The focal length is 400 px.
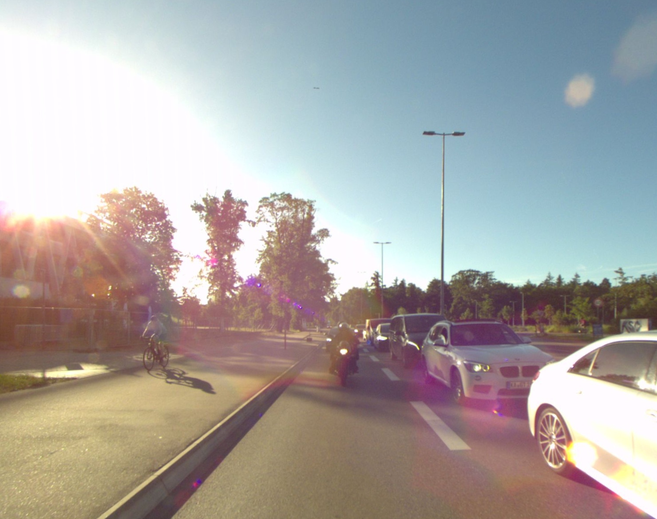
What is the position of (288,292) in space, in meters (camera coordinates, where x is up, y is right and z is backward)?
(-5.88, -6.71, -69.98)

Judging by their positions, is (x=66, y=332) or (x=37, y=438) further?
(x=66, y=332)

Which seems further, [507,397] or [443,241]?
[443,241]

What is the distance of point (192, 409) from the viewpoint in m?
7.04

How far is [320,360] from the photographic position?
1846 centimetres

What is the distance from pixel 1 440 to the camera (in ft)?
17.0

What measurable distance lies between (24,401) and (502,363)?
906cm

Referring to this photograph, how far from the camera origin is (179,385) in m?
9.83

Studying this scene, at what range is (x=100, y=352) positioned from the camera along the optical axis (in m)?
18.7

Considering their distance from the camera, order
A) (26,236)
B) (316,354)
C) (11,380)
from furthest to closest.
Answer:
(26,236)
(316,354)
(11,380)

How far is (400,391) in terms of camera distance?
922cm

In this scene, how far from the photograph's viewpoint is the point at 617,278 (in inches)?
1507

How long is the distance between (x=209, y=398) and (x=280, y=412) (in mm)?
1666

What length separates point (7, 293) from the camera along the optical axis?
2387 cm

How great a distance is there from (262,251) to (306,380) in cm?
6034

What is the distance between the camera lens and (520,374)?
6.23 meters

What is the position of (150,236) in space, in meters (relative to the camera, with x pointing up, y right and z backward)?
(2.81, -23.84, -56.67)

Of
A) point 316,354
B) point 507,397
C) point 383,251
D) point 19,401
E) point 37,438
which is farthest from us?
point 383,251

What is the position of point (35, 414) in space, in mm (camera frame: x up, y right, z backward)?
(-2609, -4902, -6632)

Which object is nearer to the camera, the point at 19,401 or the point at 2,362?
the point at 19,401

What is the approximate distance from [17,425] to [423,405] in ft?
22.2

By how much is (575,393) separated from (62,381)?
37.7ft

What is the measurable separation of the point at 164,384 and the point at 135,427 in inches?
173
